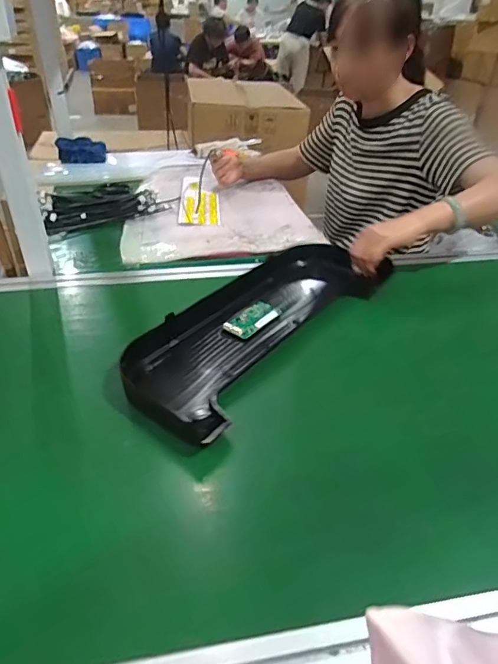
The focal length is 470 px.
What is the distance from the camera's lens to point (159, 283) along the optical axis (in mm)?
859

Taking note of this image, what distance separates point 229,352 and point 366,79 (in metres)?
0.68

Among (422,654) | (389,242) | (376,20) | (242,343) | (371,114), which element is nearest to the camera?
(422,654)

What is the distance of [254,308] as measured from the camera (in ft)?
2.49

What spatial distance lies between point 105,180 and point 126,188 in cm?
5.6

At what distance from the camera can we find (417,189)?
1.04 meters

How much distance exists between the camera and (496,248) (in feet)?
6.02

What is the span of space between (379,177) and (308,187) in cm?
99.8

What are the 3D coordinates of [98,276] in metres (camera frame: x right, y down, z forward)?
(-0.275, -0.101, 0.858)

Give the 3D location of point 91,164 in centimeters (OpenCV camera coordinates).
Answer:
(-46.1, -49.2, 137.8)

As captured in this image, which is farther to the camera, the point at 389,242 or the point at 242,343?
the point at 389,242

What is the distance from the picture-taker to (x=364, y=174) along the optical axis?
1136 mm

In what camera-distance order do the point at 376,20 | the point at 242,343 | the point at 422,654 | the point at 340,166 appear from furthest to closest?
the point at 340,166 > the point at 376,20 > the point at 242,343 > the point at 422,654

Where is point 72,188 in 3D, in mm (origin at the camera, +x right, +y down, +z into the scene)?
(-453, -367, 1204)

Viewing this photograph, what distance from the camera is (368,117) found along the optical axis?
107.6cm

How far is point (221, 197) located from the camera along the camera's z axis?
1.17m

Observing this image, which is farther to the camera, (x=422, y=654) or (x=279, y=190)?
(x=279, y=190)

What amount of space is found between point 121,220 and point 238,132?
1.02m

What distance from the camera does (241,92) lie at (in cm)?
210.6

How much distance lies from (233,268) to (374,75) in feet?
1.67

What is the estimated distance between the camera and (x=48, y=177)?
1256 millimetres

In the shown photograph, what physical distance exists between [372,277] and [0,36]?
65.8cm
